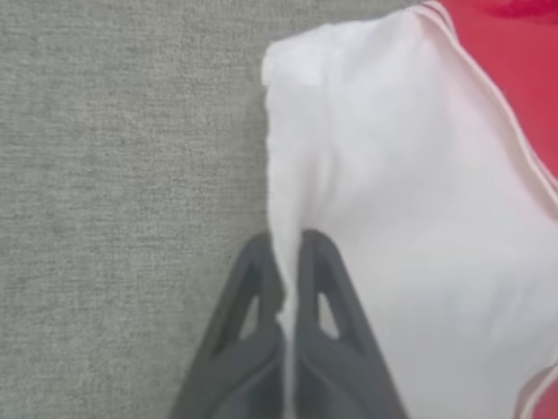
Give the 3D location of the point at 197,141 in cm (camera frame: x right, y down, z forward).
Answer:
(-2.6, -2.3, 21.8)

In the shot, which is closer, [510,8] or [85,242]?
[85,242]

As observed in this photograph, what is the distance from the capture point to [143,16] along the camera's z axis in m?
0.231

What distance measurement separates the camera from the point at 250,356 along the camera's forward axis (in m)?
0.078

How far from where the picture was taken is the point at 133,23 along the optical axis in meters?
0.230

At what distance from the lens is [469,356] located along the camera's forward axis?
17.0cm

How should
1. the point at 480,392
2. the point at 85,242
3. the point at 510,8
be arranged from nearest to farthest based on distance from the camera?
the point at 480,392
the point at 85,242
the point at 510,8

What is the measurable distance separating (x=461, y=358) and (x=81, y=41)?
0.157 m

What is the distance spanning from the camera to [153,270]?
20.4 cm

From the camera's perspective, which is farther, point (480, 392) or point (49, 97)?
point (49, 97)

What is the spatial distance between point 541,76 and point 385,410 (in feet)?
0.646

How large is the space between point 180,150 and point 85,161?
0.029m

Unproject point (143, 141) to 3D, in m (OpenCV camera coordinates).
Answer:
(-0.043, -0.022, 0.215)

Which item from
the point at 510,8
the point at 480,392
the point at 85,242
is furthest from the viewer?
the point at 510,8

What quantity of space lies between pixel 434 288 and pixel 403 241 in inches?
0.55

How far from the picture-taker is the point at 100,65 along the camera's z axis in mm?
222

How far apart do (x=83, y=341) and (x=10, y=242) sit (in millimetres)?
36

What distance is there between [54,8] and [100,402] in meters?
0.130

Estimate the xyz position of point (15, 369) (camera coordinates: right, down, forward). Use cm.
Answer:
(-7.3, 4.5, 19.0)

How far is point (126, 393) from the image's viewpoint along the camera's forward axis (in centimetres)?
19.3

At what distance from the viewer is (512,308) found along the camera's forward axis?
0.169 meters

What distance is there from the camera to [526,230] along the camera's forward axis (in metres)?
0.177
